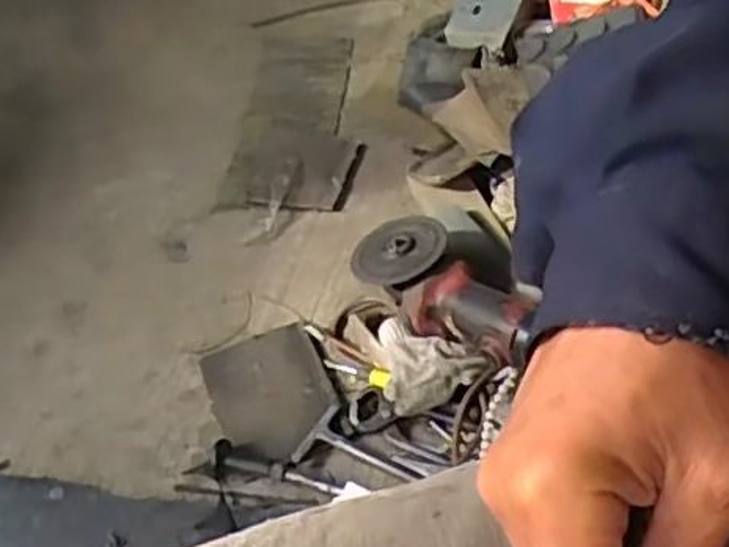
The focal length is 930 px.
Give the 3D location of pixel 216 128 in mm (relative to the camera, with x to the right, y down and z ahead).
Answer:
(-153, -149, 995)

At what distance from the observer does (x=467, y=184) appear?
2.933 feet

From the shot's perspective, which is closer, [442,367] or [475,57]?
[442,367]

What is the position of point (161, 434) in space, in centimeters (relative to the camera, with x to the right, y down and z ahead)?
(-17.8, 14.2, 81.6)

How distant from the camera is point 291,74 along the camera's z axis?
99.2 centimetres

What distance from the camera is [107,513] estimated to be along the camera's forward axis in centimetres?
75.4

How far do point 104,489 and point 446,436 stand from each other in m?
0.292

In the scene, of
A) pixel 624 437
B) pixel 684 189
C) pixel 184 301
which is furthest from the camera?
pixel 184 301

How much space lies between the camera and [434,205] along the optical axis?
90.0cm

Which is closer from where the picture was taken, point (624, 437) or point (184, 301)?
point (624, 437)

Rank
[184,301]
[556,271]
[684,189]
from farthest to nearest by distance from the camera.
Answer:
[184,301] → [556,271] → [684,189]

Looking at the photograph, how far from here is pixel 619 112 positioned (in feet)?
0.940

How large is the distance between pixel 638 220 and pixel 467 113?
645 mm

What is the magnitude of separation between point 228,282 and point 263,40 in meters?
0.267

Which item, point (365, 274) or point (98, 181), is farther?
point (98, 181)

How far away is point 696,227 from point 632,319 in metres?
0.033

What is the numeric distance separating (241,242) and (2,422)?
0.276 m

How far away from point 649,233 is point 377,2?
2.532 ft

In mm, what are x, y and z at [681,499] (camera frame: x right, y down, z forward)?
(86, 61, 243)

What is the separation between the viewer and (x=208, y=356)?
862 mm

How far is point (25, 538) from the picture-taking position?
0.739m

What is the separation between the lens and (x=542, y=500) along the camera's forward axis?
9.38 inches

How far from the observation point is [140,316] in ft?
2.938
